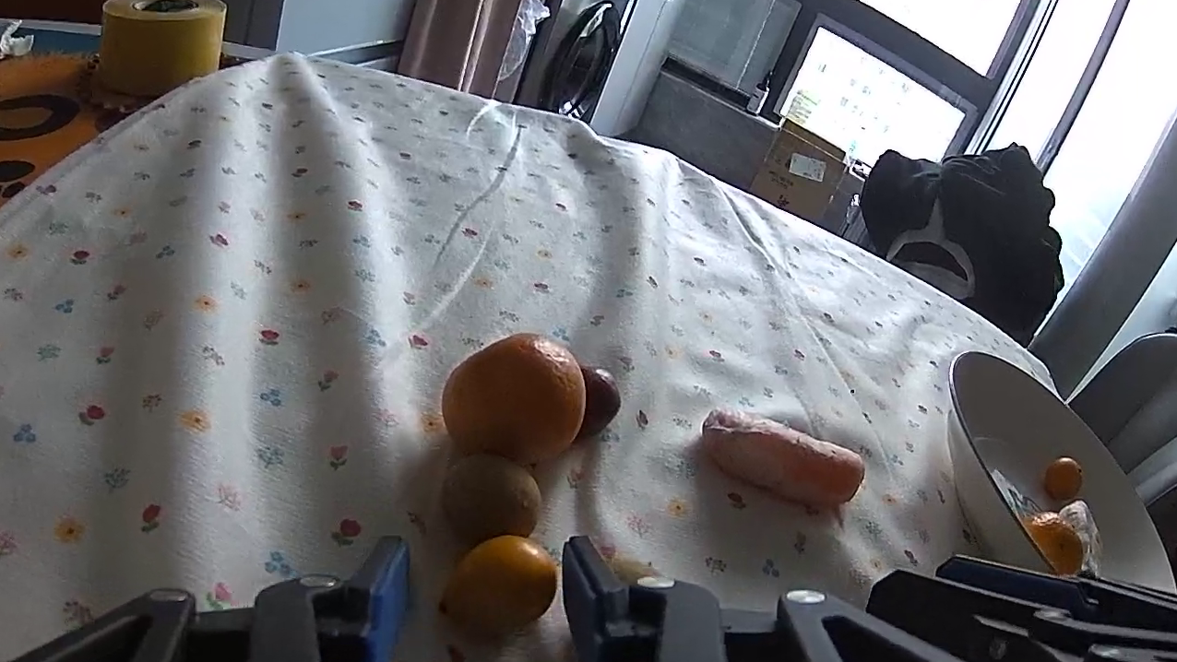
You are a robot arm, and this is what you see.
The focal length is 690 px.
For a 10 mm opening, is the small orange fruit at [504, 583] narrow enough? No.
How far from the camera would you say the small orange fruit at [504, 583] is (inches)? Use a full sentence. In camera coordinates, the small orange fruit at [504, 583] has a depth of 6 in.
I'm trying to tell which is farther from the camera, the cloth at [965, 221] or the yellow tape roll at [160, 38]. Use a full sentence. Looking at the cloth at [965, 221] and the yellow tape roll at [160, 38], the one further back is the cloth.
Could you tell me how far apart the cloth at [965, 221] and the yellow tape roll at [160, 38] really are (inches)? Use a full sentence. Going straight from the cloth at [965, 221] to the yellow tape roll at [160, 38] covers 49 in.
